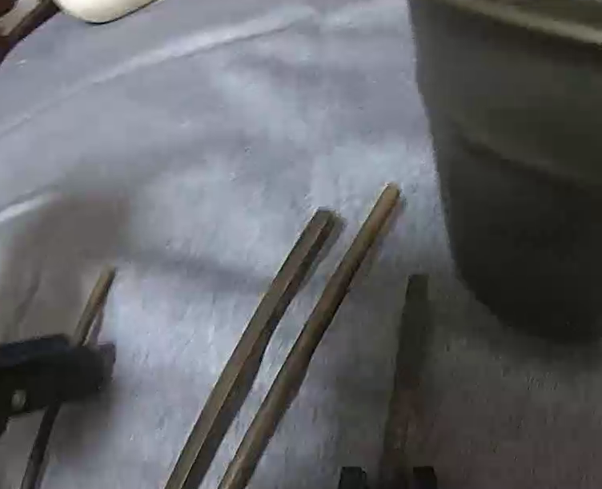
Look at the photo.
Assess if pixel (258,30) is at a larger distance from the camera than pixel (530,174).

yes

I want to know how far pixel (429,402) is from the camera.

Depth: 127 millimetres.

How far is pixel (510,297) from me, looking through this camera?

120 millimetres, roughly.

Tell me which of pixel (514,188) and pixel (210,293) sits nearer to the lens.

Pixel (514,188), I think.

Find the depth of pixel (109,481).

148 millimetres or so.

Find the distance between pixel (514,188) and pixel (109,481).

About 154 millimetres, straight-line.

